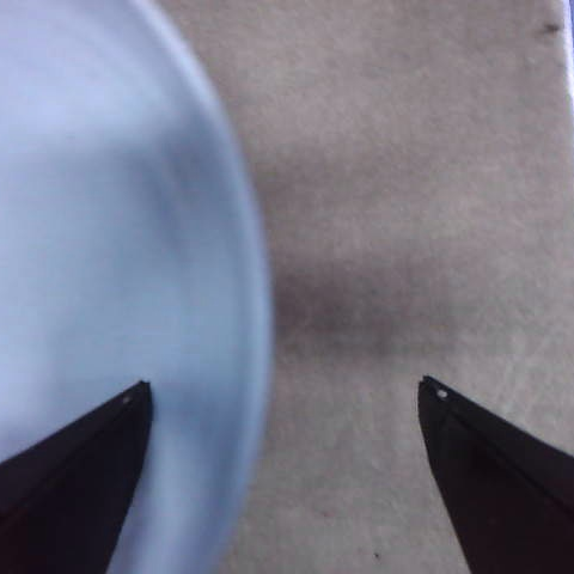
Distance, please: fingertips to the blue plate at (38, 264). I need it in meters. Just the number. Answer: 0.087
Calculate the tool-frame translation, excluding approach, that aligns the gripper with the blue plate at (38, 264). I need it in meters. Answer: left 0.074, up 0.021
